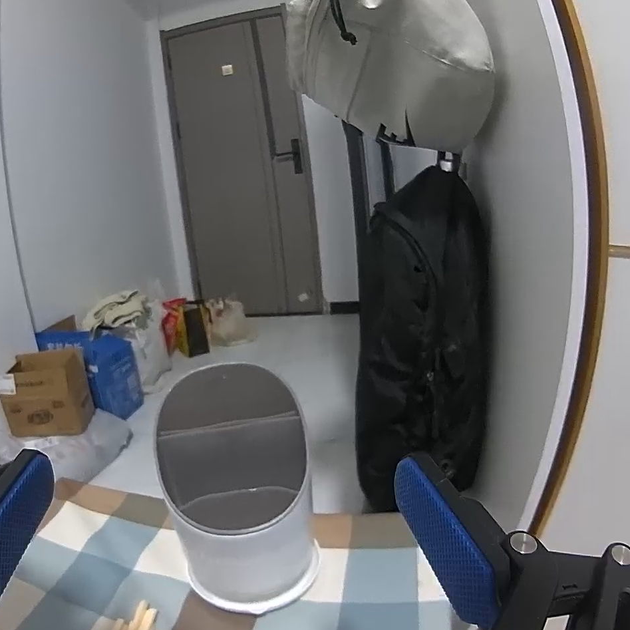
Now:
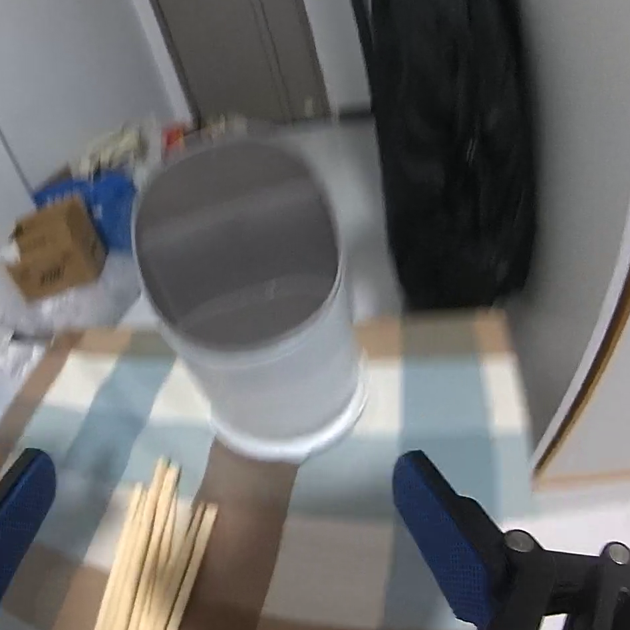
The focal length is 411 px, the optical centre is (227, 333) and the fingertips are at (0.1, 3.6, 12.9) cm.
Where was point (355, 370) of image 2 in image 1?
[310, 553]
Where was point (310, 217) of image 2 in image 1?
[289, 434]
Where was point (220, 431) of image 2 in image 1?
[194, 587]
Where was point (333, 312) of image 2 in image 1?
[297, 508]
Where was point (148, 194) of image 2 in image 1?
[167, 400]
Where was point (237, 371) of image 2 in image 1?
[215, 542]
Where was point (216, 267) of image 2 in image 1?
[213, 464]
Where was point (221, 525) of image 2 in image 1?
out of view
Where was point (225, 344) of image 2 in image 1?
[211, 527]
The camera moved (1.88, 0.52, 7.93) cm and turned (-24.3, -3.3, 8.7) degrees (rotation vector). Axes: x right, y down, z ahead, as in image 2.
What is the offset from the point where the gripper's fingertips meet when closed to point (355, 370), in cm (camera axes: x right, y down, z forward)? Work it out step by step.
Same point in image 1: (310, 553)
Lens distortion: too large to triangulate
Estimated depth ≈ 25.1 cm
Right of the camera ≈ 8.1 cm
Down from the camera ≈ 2.4 cm
Offset = (right, down, depth) - fingertips = (8.1, 2.4, 25.1) - (0.1, 3.6, 12.9) = (8.0, -1.2, 12.2) cm
Would the fingertips close on that exact spot? no
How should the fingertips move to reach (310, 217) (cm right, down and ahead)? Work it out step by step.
Same point in image 1: (289, 434)
Lens distortion: too large to triangulate
Estimated depth ≈ 21.6 cm
Right of the camera ≈ 4.5 cm
Down from the camera ≈ -6.3 cm
Offset = (right, down, depth) - fingertips = (4.5, -6.3, 21.6) - (0.1, 3.6, 12.9) = (4.4, -9.9, 8.7) cm
Would the fingertips close on that exact spot? no
